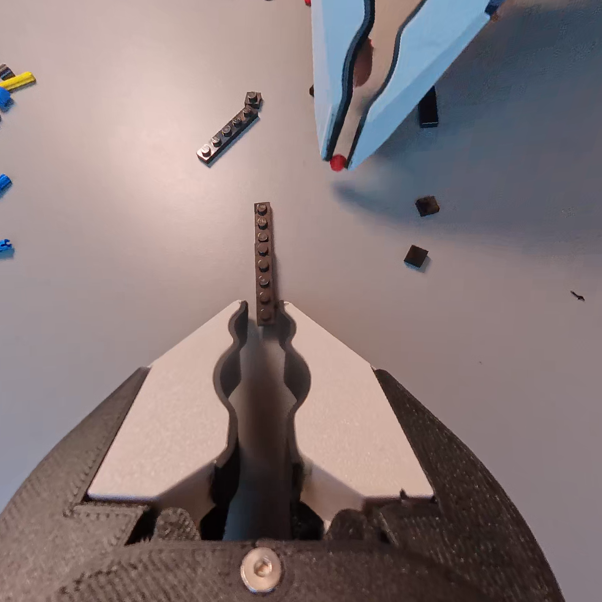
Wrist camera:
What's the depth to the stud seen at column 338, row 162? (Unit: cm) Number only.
17.1

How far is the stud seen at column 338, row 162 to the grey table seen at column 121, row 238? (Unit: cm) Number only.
11.4

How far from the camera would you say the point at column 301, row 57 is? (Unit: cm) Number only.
21.2

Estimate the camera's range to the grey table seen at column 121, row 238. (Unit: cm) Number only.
17.1

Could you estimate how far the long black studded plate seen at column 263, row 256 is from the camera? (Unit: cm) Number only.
16.2

